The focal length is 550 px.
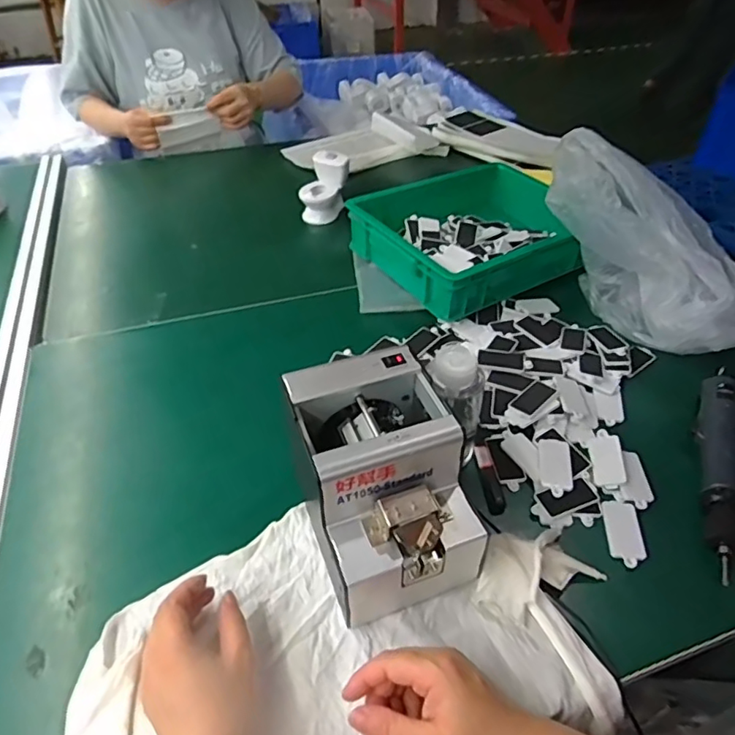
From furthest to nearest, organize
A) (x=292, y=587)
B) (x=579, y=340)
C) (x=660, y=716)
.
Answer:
(x=660, y=716) > (x=579, y=340) > (x=292, y=587)

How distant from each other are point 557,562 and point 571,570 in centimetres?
1.4

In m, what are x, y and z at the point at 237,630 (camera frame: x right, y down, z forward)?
(-0.100, 0.203, 0.429)

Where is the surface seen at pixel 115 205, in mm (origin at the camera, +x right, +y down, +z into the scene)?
(-555, -357, 1232)

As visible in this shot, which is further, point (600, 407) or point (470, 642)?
point (600, 407)

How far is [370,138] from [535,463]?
36.19 inches

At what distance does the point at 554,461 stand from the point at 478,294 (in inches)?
10.90

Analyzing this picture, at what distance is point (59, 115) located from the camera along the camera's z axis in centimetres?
146.5

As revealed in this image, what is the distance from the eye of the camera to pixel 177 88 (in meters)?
1.23

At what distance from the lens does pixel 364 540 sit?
44.8cm

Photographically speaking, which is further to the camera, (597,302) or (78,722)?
(597,302)

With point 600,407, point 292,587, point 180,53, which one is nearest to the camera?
point 292,587

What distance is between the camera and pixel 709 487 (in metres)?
0.54

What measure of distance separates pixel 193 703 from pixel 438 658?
0.17 m

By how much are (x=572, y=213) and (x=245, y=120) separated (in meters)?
0.79

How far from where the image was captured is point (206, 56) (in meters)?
1.24

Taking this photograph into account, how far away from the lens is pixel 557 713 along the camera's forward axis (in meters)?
0.42

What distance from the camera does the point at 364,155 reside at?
46.65 inches

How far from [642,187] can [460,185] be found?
0.41m

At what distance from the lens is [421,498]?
44.8cm

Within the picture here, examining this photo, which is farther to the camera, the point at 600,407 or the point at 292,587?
the point at 600,407

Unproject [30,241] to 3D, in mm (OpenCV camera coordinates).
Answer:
(-563, -211, 940)

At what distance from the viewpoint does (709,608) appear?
0.48 metres
